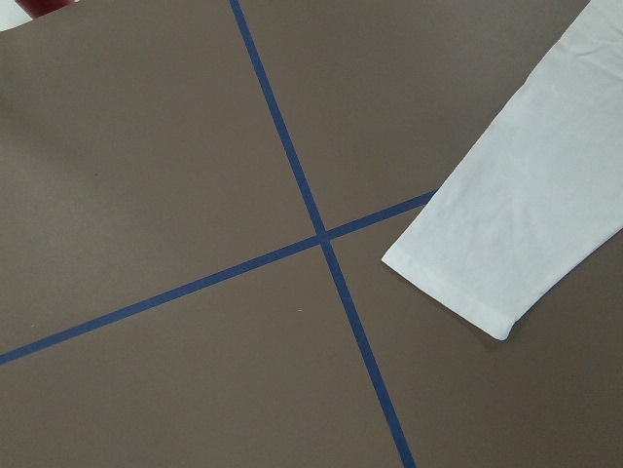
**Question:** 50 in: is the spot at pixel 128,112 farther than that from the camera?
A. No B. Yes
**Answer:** A.

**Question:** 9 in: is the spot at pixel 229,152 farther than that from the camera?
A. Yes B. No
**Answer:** A.

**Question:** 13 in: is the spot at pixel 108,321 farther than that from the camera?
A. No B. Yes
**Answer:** B.

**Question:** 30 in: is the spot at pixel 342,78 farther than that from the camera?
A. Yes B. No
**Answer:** B.

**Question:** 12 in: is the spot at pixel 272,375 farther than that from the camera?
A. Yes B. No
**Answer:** A.

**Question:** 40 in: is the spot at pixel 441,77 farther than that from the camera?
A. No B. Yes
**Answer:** A.

